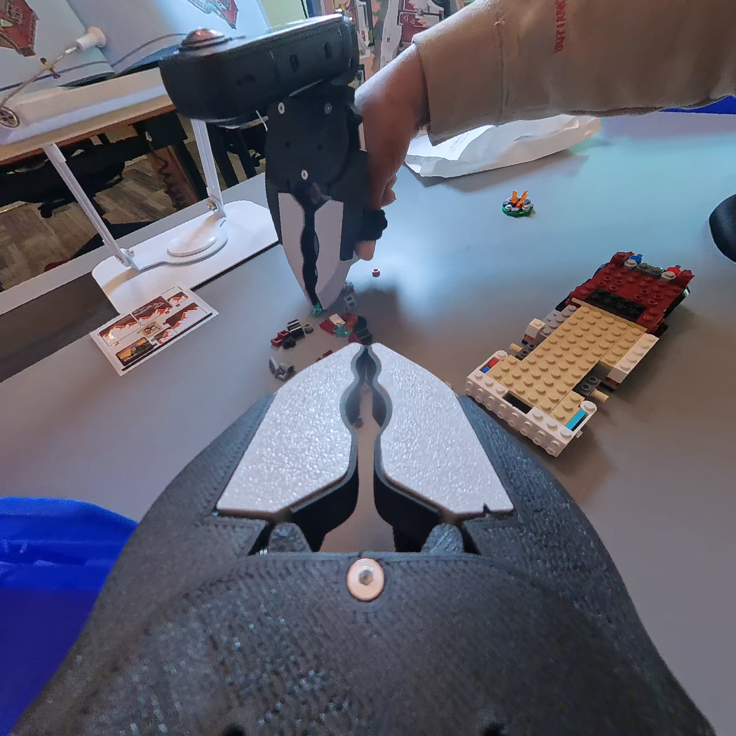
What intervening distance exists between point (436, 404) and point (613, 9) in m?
0.269

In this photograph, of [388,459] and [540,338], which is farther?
[540,338]

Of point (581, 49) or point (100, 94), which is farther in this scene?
point (100, 94)

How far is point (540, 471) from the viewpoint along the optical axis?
0.073m

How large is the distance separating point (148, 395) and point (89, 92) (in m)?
0.230

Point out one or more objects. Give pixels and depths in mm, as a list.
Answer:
- blue bin (48,577): 158 mm
- white paper bag (506,143): 410 mm

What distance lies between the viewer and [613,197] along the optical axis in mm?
345

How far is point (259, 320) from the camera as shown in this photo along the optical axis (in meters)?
0.291

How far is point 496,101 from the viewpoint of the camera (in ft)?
0.740

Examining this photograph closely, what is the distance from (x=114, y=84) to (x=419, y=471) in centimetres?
36.0

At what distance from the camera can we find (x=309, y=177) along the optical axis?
8.71 inches

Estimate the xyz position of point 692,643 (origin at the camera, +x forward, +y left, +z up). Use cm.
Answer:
(12.5, -13.1, -11.1)

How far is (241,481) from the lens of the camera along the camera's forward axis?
0.069 m

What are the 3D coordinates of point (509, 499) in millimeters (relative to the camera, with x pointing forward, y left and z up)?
(66, -30, -28)

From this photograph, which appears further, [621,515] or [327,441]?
[621,515]

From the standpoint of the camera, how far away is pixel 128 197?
9.087ft

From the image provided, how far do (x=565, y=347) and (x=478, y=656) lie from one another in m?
0.201

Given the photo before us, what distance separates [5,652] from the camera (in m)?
0.151
